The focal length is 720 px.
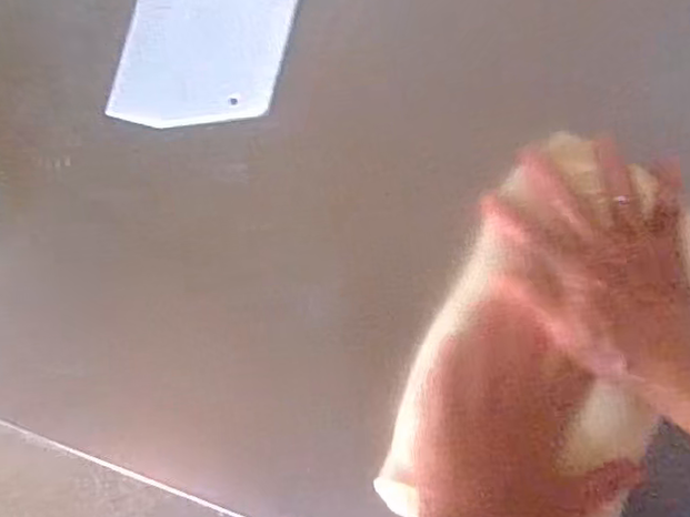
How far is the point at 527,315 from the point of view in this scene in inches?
19.33

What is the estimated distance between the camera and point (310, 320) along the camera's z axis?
700 millimetres

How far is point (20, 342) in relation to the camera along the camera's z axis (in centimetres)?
61.7

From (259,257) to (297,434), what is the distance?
7.04 inches

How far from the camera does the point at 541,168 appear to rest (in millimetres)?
505

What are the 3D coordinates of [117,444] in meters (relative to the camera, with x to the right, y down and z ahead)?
(-0.209, 0.171, 0.663)

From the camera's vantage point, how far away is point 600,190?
1.599 ft

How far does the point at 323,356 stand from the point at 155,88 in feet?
0.988

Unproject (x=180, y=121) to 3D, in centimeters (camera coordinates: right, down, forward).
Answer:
(-12.8, -10.7, 56.3)

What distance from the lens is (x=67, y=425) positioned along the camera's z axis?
2.141 ft

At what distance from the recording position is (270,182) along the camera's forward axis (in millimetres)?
665

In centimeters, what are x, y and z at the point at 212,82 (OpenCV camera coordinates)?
(-10.2, -13.6, 56.0)

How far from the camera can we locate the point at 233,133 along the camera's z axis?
2.115 ft

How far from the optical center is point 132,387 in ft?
2.157

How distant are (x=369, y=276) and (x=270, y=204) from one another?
12.2 cm
